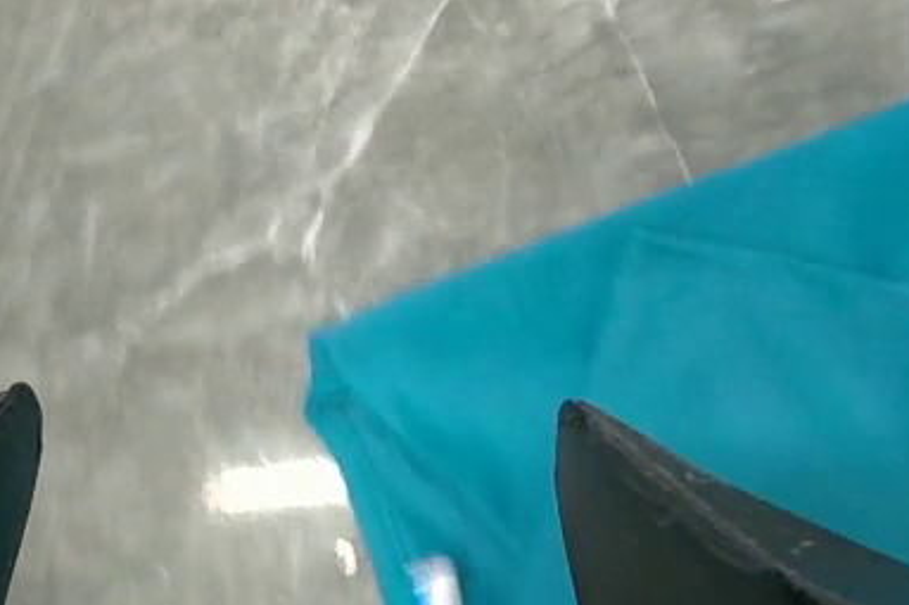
Input: Please estimate the fingertips' distance from the teal cloth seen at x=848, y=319.
1. 0.126 meters
2. 0.074 meters
3. 0.215 meters
Output: 3.
